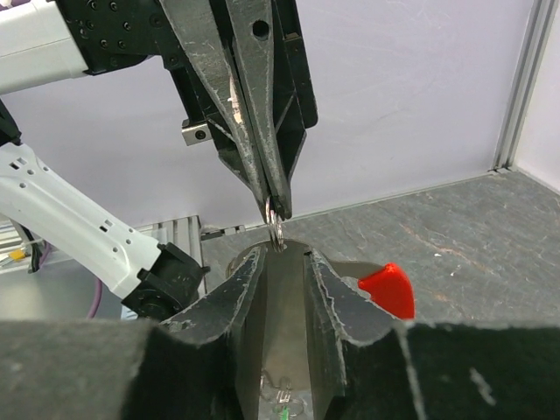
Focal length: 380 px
Distance of pixel column 234, row 68 from the lens?
Answer:
Seen from the camera, pixel column 234, row 68 lies at a depth of 6 inches.
Distance of pixel column 372, row 311 from the lens?
Answer:
Seen from the camera, pixel column 372, row 311 lies at a depth of 3 inches.
Distance of pixel column 373, row 255 from the lens?
Answer:
Seen from the camera, pixel column 373, row 255 lies at a depth of 25 inches.
Distance of pixel column 299, row 36 from the lens?
Answer:
Seen from the camera, pixel column 299, row 36 lies at a depth of 8 inches.
Distance of pixel column 303, row 121 from the lens?
Answer:
Seen from the camera, pixel column 303, row 121 lies at a depth of 8 inches.
